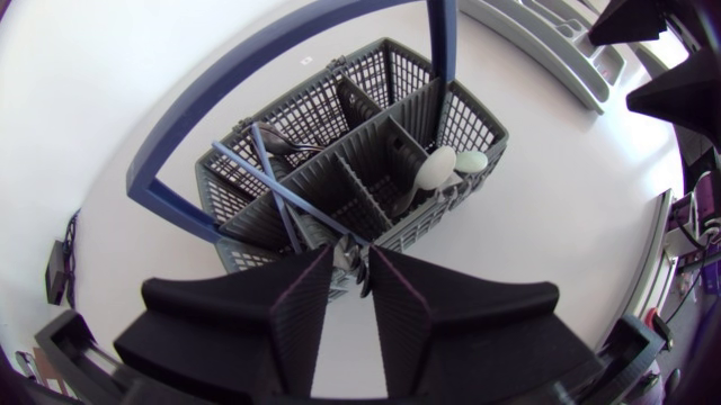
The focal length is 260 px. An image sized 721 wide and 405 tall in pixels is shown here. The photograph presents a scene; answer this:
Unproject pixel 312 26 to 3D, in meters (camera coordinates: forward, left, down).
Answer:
(0.093, 0.016, -0.066)

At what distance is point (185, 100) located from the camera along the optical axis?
8.8 centimetres

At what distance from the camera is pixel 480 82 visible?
31.6 cm

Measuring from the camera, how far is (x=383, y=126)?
7.82 inches

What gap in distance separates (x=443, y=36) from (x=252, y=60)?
0.398 ft

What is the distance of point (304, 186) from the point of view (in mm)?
201

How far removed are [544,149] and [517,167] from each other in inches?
2.26

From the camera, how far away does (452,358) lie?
0.032 m

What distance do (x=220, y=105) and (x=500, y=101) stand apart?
454 mm

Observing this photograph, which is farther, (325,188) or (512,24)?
(512,24)

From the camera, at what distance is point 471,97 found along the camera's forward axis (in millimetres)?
171

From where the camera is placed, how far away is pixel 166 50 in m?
0.409

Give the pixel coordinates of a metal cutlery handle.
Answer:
[361,273]

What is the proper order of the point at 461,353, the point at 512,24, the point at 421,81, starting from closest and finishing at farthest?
the point at 461,353 → the point at 421,81 → the point at 512,24

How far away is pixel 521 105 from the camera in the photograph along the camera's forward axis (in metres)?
0.290

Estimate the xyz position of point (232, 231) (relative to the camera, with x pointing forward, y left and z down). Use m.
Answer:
(0.182, 0.091, 0.037)

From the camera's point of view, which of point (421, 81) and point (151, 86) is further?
point (151, 86)

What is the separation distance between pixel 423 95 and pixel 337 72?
3.27 inches
